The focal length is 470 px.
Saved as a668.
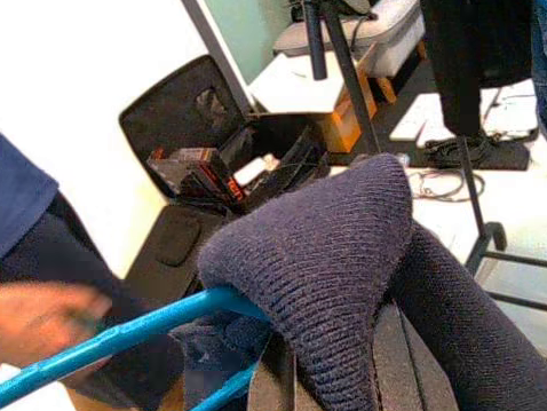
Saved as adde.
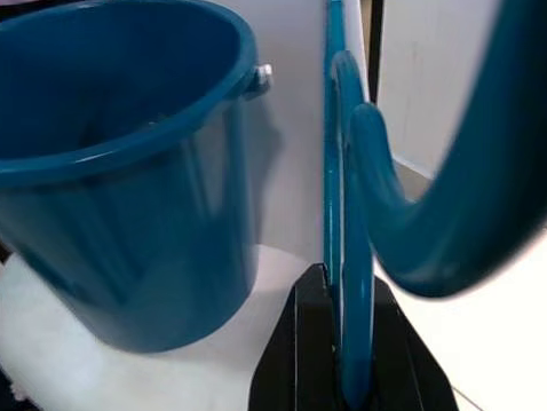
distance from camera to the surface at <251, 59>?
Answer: 0.392 m.
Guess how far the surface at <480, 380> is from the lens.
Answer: 0.816 m.
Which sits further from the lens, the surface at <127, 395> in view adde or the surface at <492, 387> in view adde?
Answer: The surface at <492, 387> in view adde.
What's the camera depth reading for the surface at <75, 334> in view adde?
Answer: 0.542 m.
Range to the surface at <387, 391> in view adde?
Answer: 0.064 m.
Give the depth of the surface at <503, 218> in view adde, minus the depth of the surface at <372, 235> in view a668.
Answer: -0.029 m.
